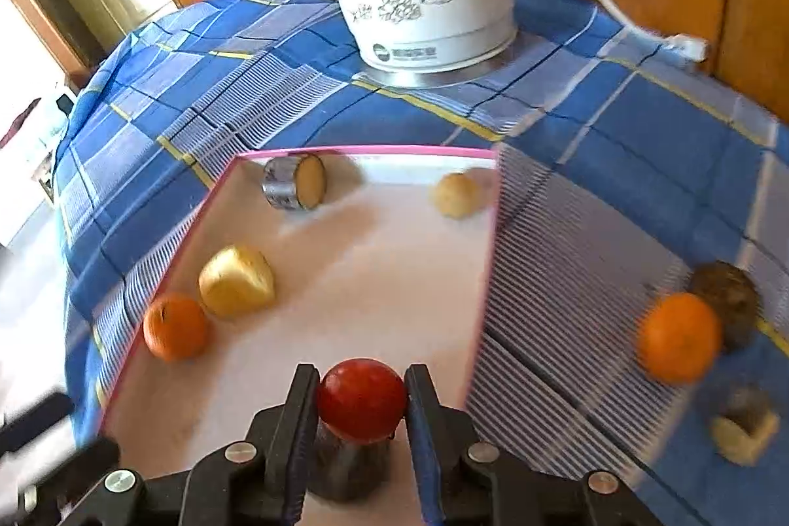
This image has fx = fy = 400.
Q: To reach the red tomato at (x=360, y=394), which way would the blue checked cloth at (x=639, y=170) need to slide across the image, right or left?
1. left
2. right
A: 1
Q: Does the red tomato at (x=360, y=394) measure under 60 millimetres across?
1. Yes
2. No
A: 1
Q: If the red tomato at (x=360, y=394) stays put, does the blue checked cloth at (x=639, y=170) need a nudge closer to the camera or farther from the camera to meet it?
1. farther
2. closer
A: 2
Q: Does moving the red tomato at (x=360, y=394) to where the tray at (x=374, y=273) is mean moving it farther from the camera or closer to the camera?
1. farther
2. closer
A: 1
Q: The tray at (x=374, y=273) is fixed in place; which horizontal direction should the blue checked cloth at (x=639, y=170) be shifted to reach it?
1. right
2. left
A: 2
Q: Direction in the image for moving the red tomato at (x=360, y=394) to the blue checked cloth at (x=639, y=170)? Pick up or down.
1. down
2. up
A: 2
